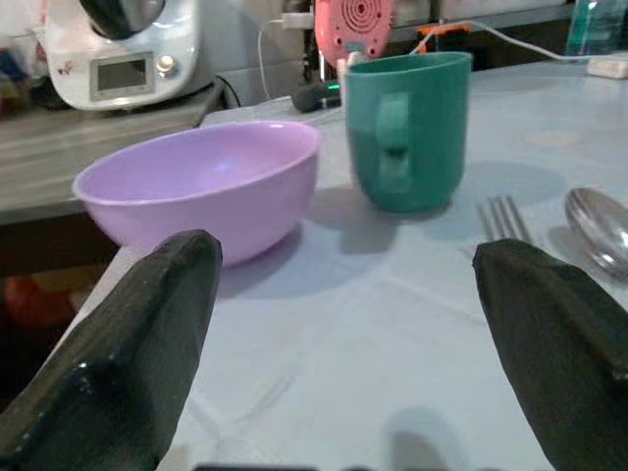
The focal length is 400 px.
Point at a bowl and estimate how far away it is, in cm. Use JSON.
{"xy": [234, 198], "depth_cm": 18.4}
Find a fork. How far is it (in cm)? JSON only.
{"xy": [500, 216], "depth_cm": 25.6}
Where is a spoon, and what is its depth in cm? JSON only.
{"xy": [599, 218], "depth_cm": 20.8}
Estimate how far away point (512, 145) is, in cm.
36.7
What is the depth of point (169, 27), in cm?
73.6
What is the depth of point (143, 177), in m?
0.268
